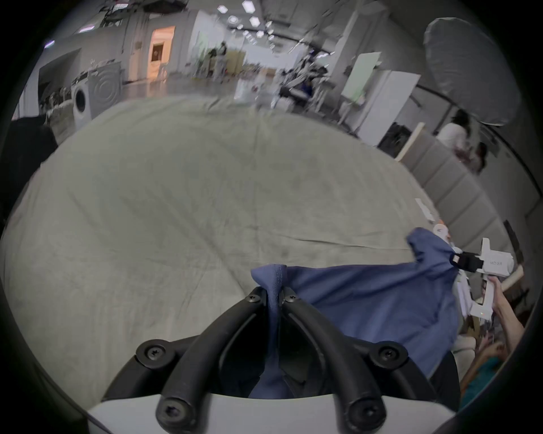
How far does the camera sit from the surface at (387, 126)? Approx. 191.0 cm
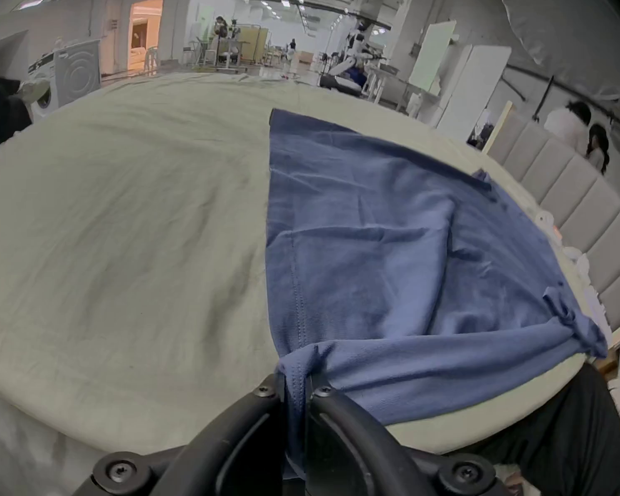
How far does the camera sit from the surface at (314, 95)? Approx. 63.0 cm
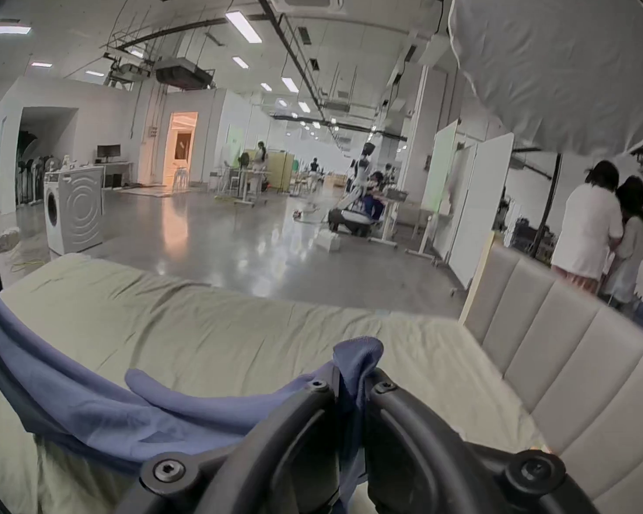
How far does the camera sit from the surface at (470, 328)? Approx. 78.1 cm
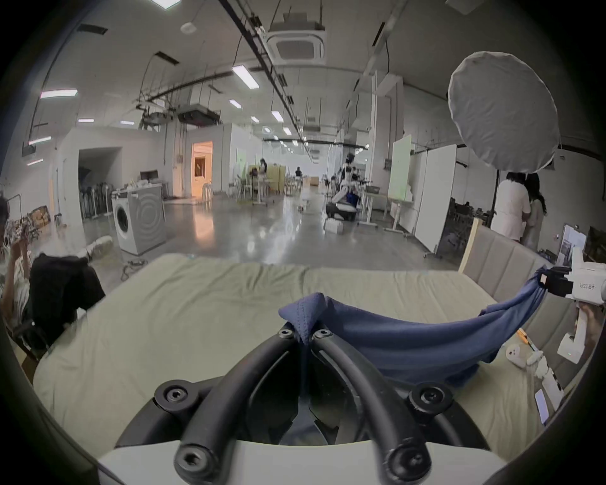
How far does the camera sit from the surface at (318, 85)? Approx. 514.2 cm
